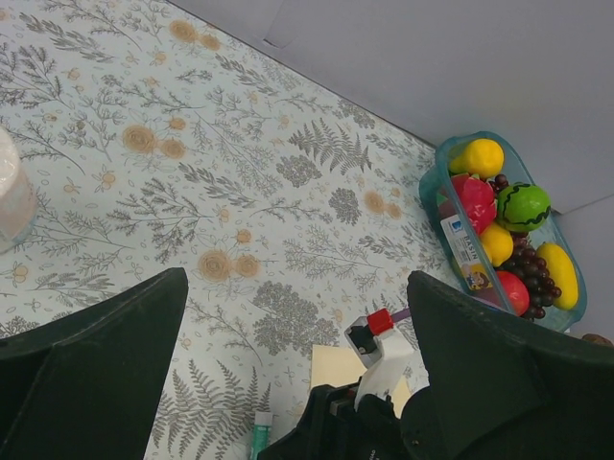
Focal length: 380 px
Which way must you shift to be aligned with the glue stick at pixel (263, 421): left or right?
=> Left!
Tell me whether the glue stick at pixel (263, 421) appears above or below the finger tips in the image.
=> Below.
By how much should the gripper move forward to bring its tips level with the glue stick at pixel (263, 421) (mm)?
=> About 23 millimeters.
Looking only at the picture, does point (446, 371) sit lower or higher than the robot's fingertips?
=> Lower.
